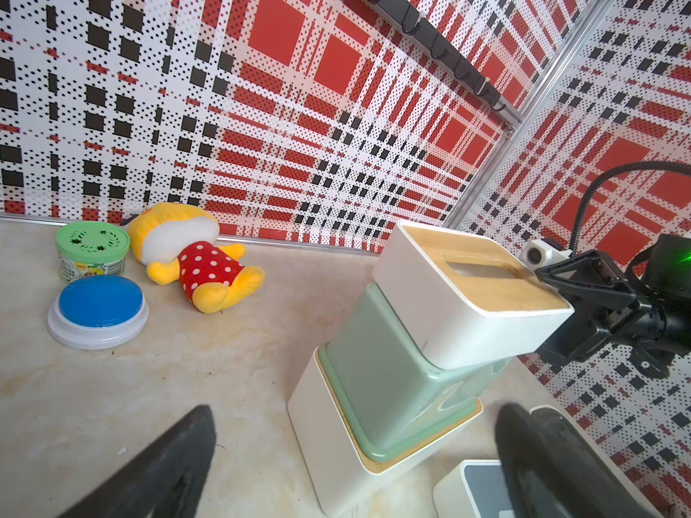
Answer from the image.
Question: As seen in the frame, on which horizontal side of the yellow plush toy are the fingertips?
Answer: right

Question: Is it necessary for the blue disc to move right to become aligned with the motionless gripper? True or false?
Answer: True

